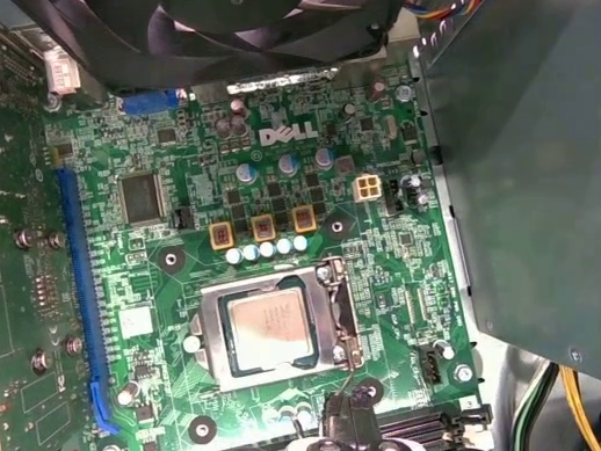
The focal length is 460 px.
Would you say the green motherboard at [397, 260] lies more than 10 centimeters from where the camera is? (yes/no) Yes
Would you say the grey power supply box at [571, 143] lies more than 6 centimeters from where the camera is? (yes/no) Yes
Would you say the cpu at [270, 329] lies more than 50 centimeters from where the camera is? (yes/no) No
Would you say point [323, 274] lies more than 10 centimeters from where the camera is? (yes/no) Yes
